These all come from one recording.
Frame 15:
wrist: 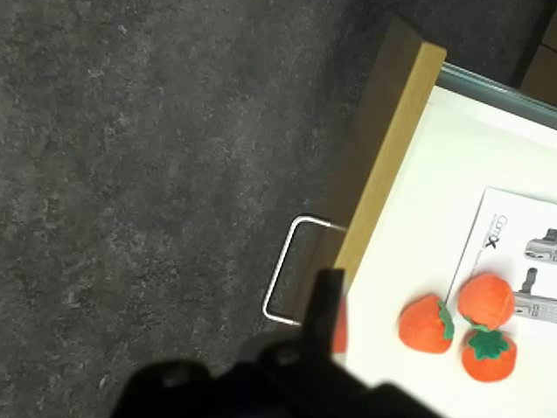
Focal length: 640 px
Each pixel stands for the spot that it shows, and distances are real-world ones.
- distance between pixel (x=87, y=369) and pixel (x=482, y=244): 1227 millimetres
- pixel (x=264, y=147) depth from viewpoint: 1343 millimetres
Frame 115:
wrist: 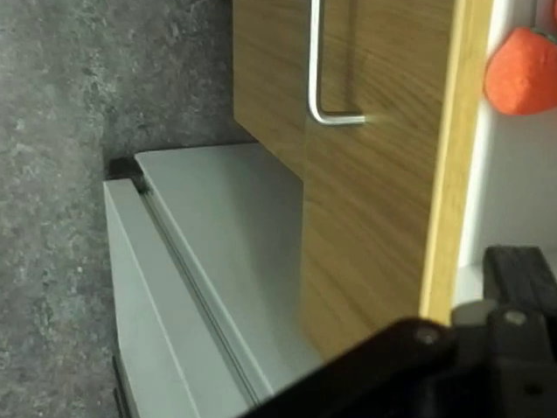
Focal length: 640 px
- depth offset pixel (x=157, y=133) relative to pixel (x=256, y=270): 403 millimetres
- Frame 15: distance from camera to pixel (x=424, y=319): 593 millimetres
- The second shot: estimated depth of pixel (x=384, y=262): 332 millimetres
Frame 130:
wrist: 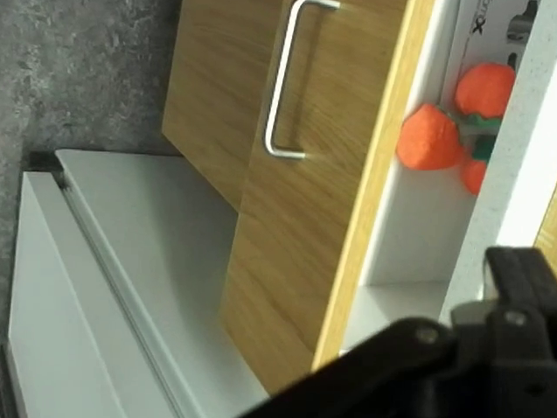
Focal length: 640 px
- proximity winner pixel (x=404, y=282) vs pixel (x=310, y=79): pixel (x=310, y=79)
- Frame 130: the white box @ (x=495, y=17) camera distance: 530 millimetres
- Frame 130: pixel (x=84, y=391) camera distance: 682 millimetres
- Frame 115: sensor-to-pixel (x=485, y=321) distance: 124 millimetres
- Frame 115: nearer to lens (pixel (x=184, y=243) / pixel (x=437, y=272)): pixel (x=437, y=272)
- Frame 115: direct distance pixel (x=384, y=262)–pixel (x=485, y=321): 208 millimetres
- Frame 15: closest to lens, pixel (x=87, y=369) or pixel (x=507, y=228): pixel (x=507, y=228)
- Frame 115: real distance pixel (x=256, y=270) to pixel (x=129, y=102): 486 millimetres
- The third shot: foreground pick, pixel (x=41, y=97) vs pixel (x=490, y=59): pixel (x=490, y=59)
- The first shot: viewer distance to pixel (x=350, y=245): 467 millimetres
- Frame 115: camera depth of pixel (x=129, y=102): 1076 millimetres
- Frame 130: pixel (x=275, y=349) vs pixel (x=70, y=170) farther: pixel (x=70, y=170)
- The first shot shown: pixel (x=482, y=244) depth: 593 millimetres
